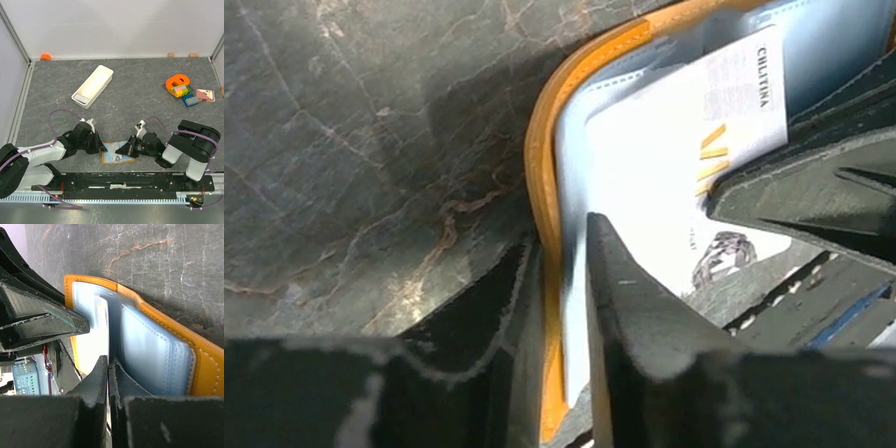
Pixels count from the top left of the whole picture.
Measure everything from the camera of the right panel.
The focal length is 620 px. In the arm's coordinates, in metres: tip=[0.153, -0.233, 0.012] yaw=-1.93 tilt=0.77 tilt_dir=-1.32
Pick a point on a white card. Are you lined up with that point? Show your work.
White card: pixel (685, 150)
Where the gripper would land if lowered straight down: (548, 217)
Error right in the picture ≈ 0.036 m
Error up in the picture ≈ 0.012 m
Picture right, in the arm's axes = (cos(yaw), sin(yaw)) = (cos(-1.93), sin(-1.93)) = (-0.352, -0.936)
Picture up, in the arm's axes = (-sin(yaw), cos(yaw)) = (0.936, -0.352)
Move = error right × picture right + error up × picture up = 0.036 × (-0.352, -0.936) + 0.012 × (0.936, -0.352) = (-0.001, -0.038) m
Goal = tip + move = (0.153, -0.233) + (-0.001, -0.038) = (0.152, -0.271) m
Length of the move = √((-0.001)² + (-0.038)²) = 0.038 m
Lined up (within 0.02 m)? 0.038 ≥ 0.02, so no
